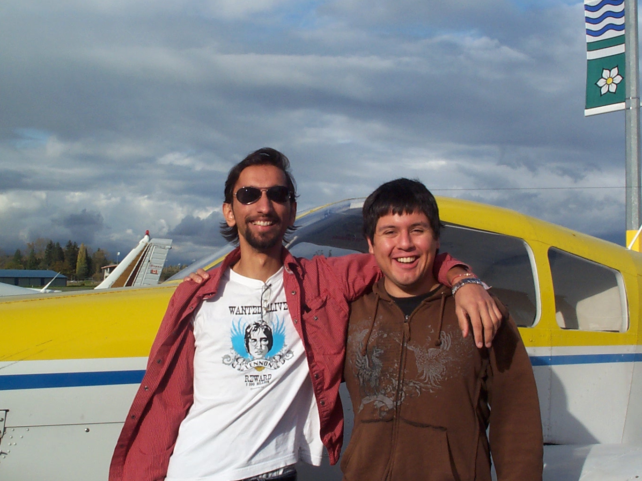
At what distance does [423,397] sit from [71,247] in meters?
77.2

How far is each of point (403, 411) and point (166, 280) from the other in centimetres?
195

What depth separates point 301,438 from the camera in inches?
85.3

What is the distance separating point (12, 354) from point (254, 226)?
1169mm

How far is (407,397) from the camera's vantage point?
190cm

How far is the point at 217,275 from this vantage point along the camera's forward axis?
2.20 metres

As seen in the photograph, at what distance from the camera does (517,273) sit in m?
3.72

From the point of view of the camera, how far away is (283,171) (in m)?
2.30

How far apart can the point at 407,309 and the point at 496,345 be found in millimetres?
310

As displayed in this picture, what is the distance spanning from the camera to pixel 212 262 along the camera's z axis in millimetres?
3182

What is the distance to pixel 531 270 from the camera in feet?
11.6

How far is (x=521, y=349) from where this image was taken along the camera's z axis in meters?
1.91

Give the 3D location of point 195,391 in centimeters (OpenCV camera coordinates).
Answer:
(-45, 54, 213)

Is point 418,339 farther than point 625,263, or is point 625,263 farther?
point 625,263

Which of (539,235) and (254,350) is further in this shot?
(539,235)

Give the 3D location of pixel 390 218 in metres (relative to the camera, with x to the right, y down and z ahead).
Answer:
(0.24, -0.08, 2.05)

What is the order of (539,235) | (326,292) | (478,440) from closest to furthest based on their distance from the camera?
(478,440) < (326,292) < (539,235)

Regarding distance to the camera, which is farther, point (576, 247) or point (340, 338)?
point (576, 247)

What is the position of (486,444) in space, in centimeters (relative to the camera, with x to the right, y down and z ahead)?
(54, 66, 193)

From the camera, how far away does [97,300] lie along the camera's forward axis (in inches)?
108

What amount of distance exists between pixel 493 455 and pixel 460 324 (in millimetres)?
442

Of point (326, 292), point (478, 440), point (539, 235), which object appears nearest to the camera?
point (478, 440)

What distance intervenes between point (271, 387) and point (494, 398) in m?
0.74
